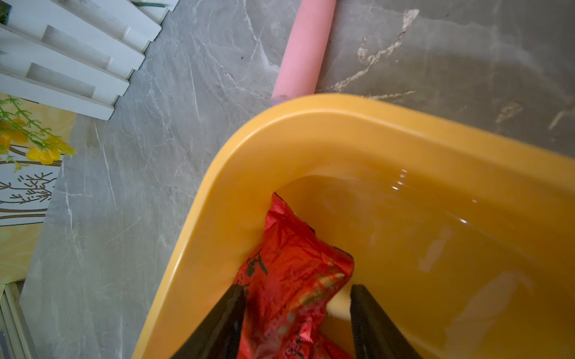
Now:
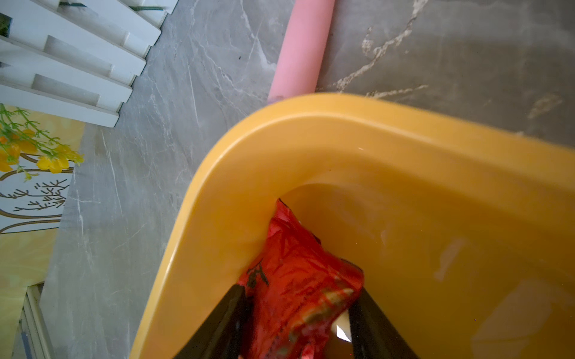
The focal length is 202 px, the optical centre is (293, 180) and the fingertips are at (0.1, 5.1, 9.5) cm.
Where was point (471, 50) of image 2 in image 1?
[451, 63]
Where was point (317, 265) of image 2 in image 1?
[312, 253]
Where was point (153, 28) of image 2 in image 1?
[154, 24]
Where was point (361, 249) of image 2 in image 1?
[352, 238]
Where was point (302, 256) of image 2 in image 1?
[297, 246]
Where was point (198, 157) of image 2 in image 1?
[198, 151]
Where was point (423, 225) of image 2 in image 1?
[409, 214]
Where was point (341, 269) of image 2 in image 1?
[334, 256]
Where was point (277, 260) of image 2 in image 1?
[275, 249]
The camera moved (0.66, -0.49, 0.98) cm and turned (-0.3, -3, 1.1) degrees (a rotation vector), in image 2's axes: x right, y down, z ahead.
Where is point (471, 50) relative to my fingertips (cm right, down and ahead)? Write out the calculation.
Same point in image 1: (451, 63)
Lens distortion: small
Corrected for the turn = (451, 63) rotated by (0.3, 3, -1.1) degrees = (467, 53)
Parallax in x = 467 - 471 = -4 px, too small to triangulate
Depth ≈ 9.1 cm
Right of the camera ≈ 8.0 cm
Down from the camera ≈ -5.5 cm
Offset = (right, down, depth) - fingertips = (8.0, -5.5, 9.1) - (0.1, 5.1, 9.5) = (7.9, -10.6, -0.4) cm
Would closing now pinch that exact spot? no
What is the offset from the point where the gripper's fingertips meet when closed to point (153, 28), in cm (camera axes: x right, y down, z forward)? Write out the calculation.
Same point in image 1: (154, 24)
Lens distortion: small
Corrected for the turn = (154, 24) rotated by (0.3, 3, -1.1) degrees = (166, 30)
Parallax in x = 166 - 153 = 13 px
Pixels from centre = 166 - 293 = -127 px
Depth = (focal length × move right - pixels from centre × move ahead) / parallax = (202 × 0.66 - (-127) × 0.98) / 13 = (133.32 - (-124.46)) / 13 = 257.78 / 13 = 19.8 cm
Right of the camera ≈ -13.8 cm
Down from the camera ≈ -14.0 cm
Offset = (right, down, depth) - fingertips = (-13.8, -14.0, 19.8) - (0.1, 5.1, 9.5) = (-13.9, -19.1, 10.3) cm
Would closing now pinch that exact spot? no
